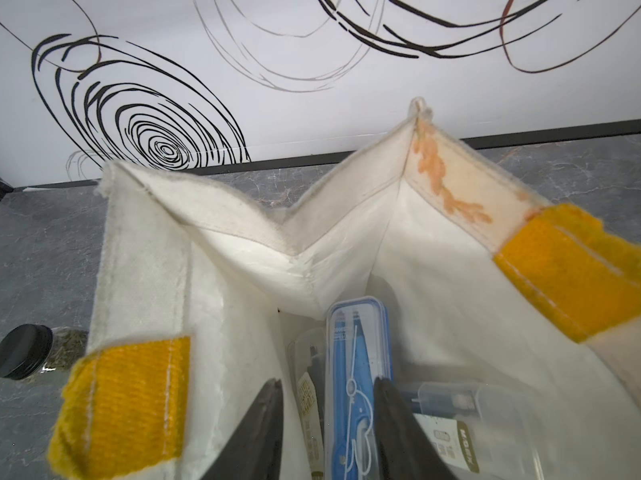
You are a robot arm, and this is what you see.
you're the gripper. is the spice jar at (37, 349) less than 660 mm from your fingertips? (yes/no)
Yes.

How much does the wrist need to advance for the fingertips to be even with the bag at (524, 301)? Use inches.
1

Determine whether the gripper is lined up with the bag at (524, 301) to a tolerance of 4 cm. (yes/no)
No.

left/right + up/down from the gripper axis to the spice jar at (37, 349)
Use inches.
left 10, down 4

